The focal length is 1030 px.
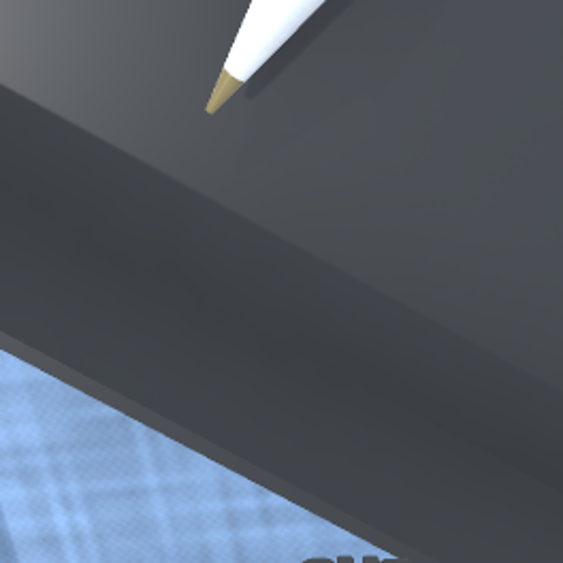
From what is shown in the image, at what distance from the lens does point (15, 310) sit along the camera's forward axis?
148mm

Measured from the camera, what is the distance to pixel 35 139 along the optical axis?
171 millimetres

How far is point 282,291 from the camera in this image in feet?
0.58

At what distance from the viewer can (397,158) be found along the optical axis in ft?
0.54

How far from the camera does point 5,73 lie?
16.7 centimetres

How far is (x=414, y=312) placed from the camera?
17.5 centimetres

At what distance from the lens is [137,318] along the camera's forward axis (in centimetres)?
16.3
